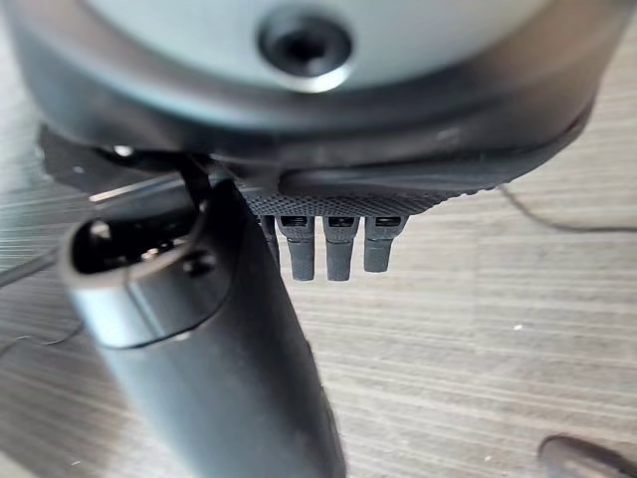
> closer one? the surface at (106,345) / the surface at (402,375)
The closer one is the surface at (106,345).
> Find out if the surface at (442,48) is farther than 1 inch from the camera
yep
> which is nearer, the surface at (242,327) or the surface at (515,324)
The nearer one is the surface at (242,327).
